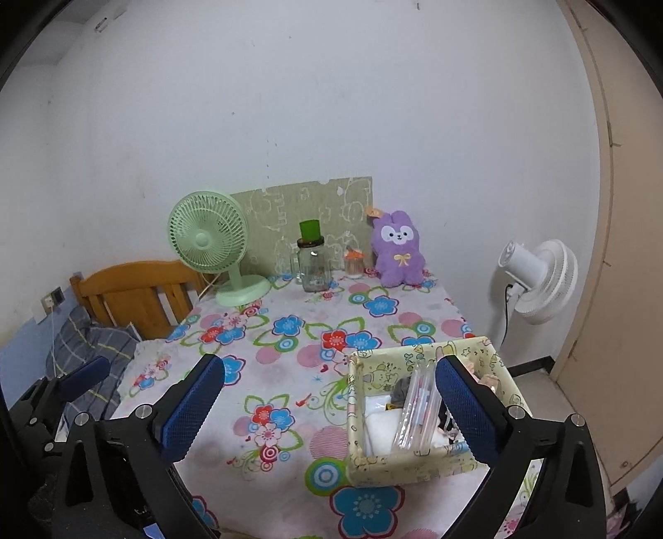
Estimate the purple plush rabbit's real width, not how big it looks in the image. 122 mm
Give the depth of the purple plush rabbit relative to the camera. 653 mm
